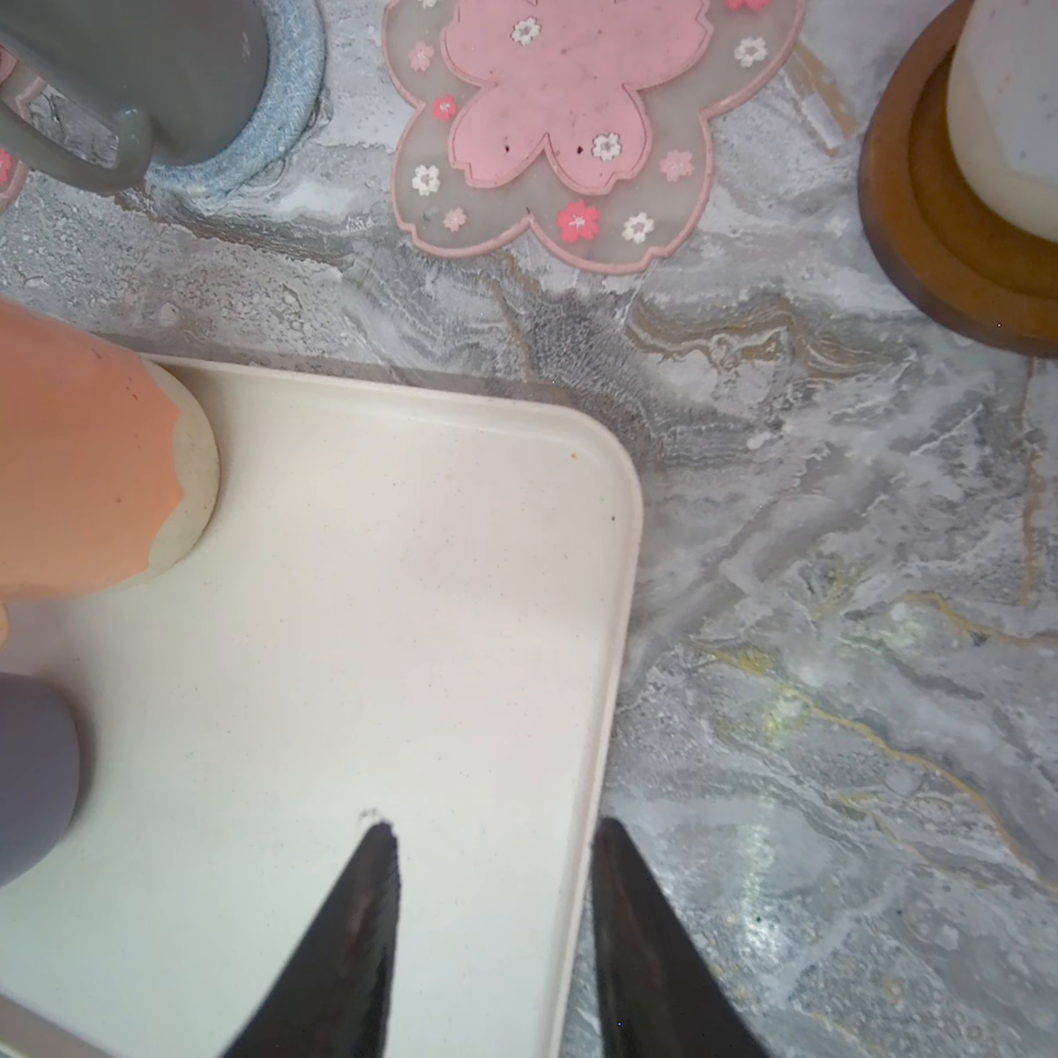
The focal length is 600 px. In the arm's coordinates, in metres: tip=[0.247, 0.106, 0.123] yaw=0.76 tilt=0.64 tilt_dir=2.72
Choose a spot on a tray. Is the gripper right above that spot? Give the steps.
Tray: at (365, 663)
Spot straight below the gripper: (573, 716)
Error right in the picture: about -0.077 m
Error up in the picture: about 0.015 m
Picture right, in the arm's axes = (cos(yaw), sin(yaw)) = (cos(0.76), sin(0.76)) = (0.725, 0.689)
Picture up, in the arm's axes = (-sin(yaw), cos(yaw)) = (-0.689, 0.725)
Move = error right * picture right + error up * picture up = -0.077 * (0.725, 0.689) + 0.015 * (-0.689, 0.725) = (-0.066, -0.042) m
Goal = tip + move = (0.247, 0.106) + (-0.066, -0.042) = (0.181, 0.064) m
Length of the move = sqrt((-0.066)^2 + (-0.042)^2) = 0.078 m
Lined up (within 0.02 m)? 0.078 >= 0.02, so no
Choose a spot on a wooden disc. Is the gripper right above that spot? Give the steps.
Wooden disc: at (1035, 295)
Spot straight below the gripper: (573, 716)
Error right in the picture: about 0.135 m
Error up in the picture: about 0.116 m
Picture right, in the arm's axes = (cos(yaw), sin(yaw)) = (cos(0.76), sin(0.76)) = (0.725, 0.689)
Picture up, in the arm's axes = (-sin(yaw), cos(yaw)) = (-0.689, 0.725)
Move = error right * picture right + error up * picture up = 0.135 * (0.725, 0.689) + 0.116 * (-0.689, 0.725) = (0.018, 0.177) m
Goal = tip + move = (0.247, 0.106) + (0.018, 0.177) = (0.265, 0.283) m
Length of the move = sqrt(0.018^2 + 0.177^2) = 0.178 m
Lined up (within 0.02 m)? 0.178 >= 0.02, so no
